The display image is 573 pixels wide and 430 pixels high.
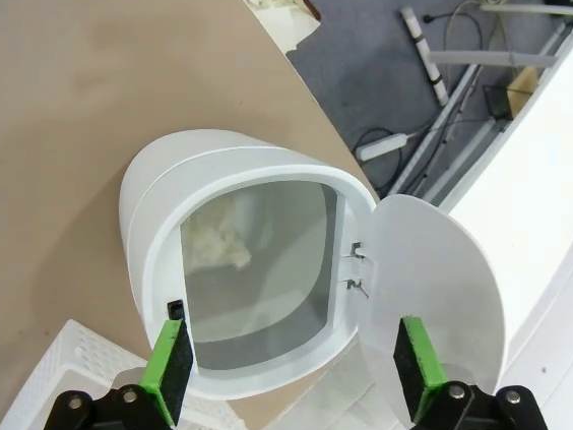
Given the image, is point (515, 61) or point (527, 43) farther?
point (527, 43)

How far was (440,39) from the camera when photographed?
1517mm

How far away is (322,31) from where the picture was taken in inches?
49.23

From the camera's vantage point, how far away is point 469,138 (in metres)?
1.807

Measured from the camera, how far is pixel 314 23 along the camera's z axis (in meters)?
1.033

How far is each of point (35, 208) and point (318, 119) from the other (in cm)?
24.3

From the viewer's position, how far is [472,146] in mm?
1842

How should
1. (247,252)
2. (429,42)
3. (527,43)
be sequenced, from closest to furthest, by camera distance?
(247,252) → (429,42) → (527,43)

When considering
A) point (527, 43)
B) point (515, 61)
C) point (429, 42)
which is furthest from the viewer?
point (527, 43)

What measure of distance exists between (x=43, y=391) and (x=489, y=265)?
10.92 inches

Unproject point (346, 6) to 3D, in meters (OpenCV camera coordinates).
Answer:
(0.225, -0.803, 1.254)

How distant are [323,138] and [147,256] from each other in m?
0.221

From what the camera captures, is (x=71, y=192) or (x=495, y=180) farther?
(x=495, y=180)

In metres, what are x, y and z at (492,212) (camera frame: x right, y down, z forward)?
(0.323, -0.005, 0.519)

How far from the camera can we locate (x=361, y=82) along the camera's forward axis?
1395 millimetres

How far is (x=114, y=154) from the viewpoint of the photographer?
9.65 inches

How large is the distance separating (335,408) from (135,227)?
4.529 ft

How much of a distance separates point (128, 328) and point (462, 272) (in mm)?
275

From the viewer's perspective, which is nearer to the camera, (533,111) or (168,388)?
(168,388)

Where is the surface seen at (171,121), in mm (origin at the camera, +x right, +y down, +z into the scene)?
(-85, -69, 258)

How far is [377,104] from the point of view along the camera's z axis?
4.799 feet

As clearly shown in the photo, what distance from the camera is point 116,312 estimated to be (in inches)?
11.13

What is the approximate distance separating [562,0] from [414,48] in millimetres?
1600
